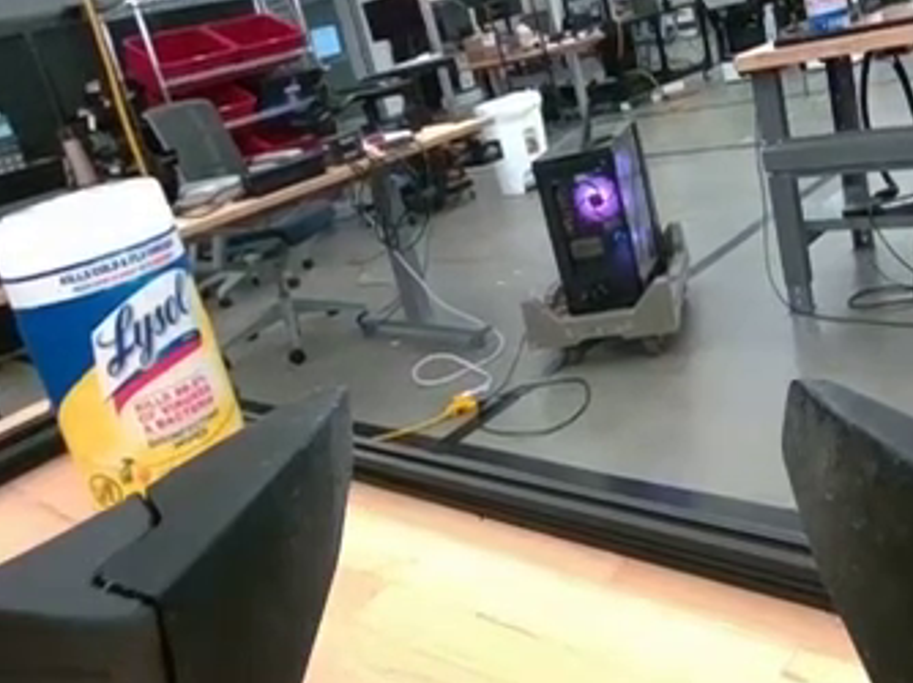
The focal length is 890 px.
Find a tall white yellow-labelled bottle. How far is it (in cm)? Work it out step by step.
Location: (88, 255)
Edges: (38, 367), (202, 307)
Apparent size = sqrt((202 - 38)^2 + (367 - 307)^2) = 175 px
Actual size ≈ 9.9 cm
Depth = focal length * actual size / apparent size = 890 * 9.9 / 175 = 50.3 cm
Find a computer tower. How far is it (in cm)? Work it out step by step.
Location: (594, 181)
Edges: (585, 148), (622, 307)
Apparent size = sqrt((622 - 585)^2 + (307 - 148)^2) = 163 px
Actual size ≈ 47.8 cm
Depth = focal length * actual size / apparent size = 890 * 47.8 / 163 = 261.0 cm
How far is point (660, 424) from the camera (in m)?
2.190
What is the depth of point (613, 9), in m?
4.811
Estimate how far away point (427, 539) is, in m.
0.470
